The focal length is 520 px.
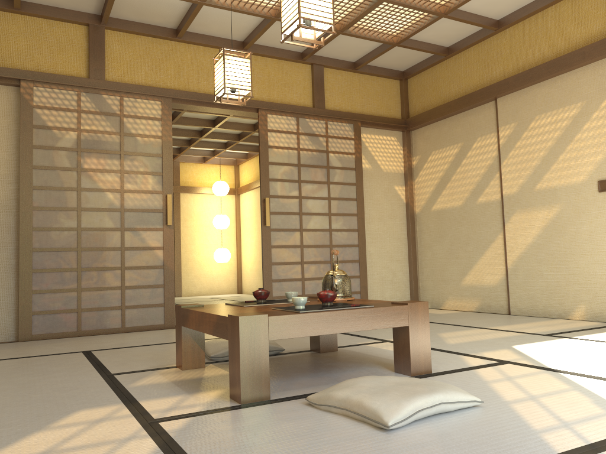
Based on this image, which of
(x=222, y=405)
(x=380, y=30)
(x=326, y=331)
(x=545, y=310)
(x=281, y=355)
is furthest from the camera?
(x=380, y=30)

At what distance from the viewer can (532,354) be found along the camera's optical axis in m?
2.99

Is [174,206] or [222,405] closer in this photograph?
[222,405]

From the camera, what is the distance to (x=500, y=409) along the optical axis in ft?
6.26

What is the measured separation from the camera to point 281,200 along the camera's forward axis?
5.69 metres

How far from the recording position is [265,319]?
218 centimetres

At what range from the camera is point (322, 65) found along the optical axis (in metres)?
6.15

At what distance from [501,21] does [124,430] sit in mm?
5195

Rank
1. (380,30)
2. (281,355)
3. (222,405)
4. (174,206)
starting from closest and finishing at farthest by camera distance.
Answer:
(222,405) < (281,355) < (380,30) < (174,206)

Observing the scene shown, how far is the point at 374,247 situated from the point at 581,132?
8.44ft

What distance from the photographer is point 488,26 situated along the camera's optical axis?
208 inches

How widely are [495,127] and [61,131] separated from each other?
14.0ft

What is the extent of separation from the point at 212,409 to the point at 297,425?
41cm

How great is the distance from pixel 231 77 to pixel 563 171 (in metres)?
3.11

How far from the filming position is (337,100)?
6261mm

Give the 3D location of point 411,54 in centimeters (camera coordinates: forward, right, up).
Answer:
(617, 128, 203)

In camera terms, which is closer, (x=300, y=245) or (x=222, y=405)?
(x=222, y=405)

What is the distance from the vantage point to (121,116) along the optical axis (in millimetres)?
4951

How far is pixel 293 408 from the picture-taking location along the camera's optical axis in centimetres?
202

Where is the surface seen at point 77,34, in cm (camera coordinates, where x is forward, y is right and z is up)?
(493, -212, 181)

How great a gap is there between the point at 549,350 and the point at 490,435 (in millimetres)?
1698

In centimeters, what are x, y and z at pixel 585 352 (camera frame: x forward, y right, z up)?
(301, 162, -72)
